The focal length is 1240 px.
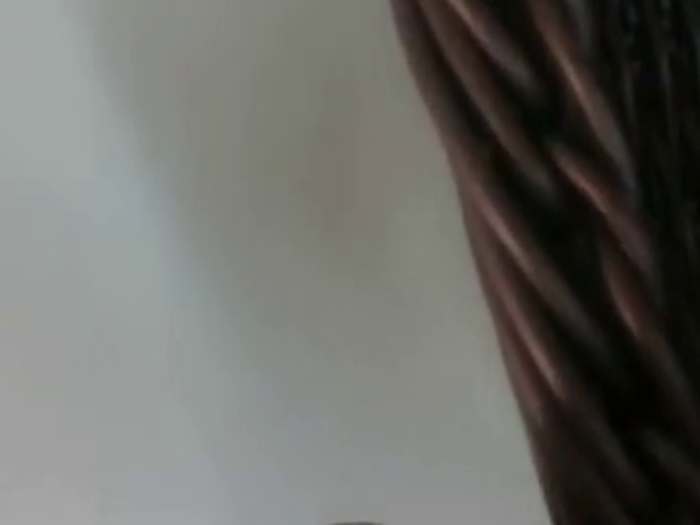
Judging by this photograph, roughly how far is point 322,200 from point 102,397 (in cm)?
4.2

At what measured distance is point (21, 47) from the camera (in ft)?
0.580

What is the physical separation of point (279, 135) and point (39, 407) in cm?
5.1

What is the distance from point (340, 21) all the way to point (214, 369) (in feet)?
0.176

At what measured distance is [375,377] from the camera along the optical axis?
0.182m

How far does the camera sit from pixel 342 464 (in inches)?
7.14

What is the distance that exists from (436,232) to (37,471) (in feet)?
0.214

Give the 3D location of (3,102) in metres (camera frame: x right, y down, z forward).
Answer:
(-0.048, -0.022, 0.176)

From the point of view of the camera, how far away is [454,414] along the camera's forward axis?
7.23 inches

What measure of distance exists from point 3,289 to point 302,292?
0.041 m

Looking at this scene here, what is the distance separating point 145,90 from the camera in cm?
17.9

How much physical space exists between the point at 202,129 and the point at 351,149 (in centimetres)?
2.1

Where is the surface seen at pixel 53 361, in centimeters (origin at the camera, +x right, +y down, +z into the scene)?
(-4.1, 1.4, 17.6)

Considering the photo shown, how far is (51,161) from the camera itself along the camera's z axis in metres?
0.177

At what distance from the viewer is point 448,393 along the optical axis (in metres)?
0.184

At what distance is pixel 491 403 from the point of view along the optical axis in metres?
0.184

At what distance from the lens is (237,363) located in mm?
180

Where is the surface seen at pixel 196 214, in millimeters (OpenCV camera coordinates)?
(-22, -7, 179)
